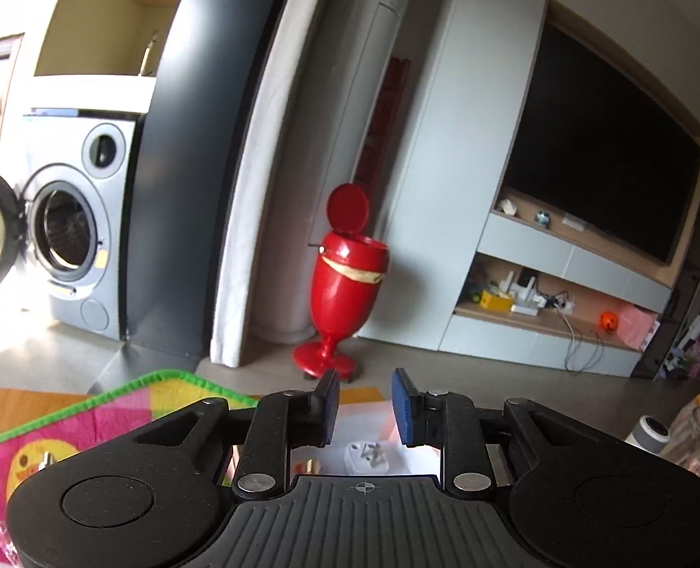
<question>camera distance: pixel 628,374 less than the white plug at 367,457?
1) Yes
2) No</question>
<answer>2)</answer>
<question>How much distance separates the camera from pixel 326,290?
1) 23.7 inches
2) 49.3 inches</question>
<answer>2)</answer>
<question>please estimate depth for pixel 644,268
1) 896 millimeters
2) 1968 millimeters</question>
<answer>2)</answer>
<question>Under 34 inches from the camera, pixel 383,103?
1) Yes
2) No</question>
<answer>2)</answer>
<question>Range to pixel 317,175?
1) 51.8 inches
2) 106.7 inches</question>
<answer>1)</answer>
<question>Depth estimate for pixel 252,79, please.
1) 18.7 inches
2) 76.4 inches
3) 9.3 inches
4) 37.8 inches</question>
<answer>4)</answer>
